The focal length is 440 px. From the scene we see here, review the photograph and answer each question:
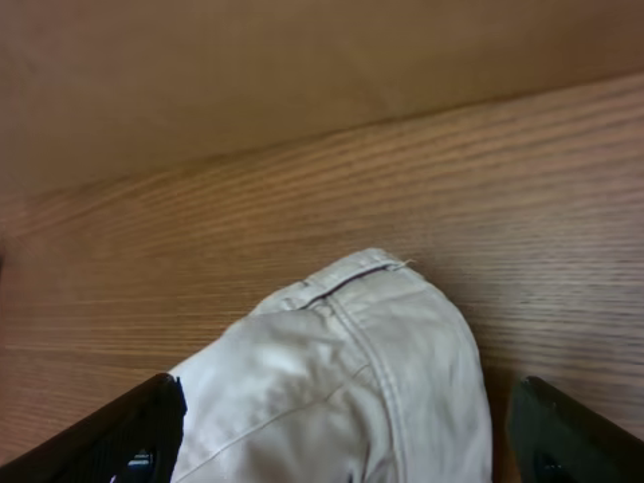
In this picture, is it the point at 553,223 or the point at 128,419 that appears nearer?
the point at 128,419

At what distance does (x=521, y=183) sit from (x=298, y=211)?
0.149 m

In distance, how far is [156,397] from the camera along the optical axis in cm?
8.5

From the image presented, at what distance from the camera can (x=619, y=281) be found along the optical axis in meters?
0.206

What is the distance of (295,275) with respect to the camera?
0.302 m

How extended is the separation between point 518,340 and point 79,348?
0.366 metres

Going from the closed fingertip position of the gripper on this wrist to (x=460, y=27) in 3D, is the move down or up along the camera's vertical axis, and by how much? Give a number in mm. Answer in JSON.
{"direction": "up", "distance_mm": 136}

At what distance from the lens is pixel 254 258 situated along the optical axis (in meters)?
0.324

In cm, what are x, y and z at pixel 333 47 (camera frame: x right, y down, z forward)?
(0.6, -9.9, 22.2)

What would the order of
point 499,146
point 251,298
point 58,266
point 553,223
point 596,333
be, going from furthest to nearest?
point 58,266, point 251,298, point 499,146, point 553,223, point 596,333

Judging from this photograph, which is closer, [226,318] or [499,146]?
[499,146]

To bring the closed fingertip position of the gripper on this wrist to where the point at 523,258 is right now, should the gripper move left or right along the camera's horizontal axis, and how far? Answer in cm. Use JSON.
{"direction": "right", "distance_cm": 10.5}

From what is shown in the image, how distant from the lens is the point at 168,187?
39.1 cm

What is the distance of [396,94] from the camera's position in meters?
0.261

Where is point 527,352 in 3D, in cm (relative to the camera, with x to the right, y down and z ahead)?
(10.7, 5.7, 21.9)

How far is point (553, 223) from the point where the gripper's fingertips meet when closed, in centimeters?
18.5

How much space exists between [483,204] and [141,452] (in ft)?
0.720

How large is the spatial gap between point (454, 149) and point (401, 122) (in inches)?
1.69

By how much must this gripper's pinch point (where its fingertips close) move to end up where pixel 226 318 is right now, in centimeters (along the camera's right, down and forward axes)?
(-7.5, 2.2, 22.9)

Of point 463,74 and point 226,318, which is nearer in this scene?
point 463,74

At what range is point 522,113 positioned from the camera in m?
0.250

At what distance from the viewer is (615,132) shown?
0.731 ft

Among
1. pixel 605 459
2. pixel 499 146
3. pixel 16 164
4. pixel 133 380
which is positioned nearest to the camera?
pixel 605 459

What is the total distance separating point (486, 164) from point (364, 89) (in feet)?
0.280

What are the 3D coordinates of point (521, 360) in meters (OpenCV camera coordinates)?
(0.104, 0.062, 0.220)

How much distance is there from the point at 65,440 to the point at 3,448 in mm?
463

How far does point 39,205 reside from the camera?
49.1 cm
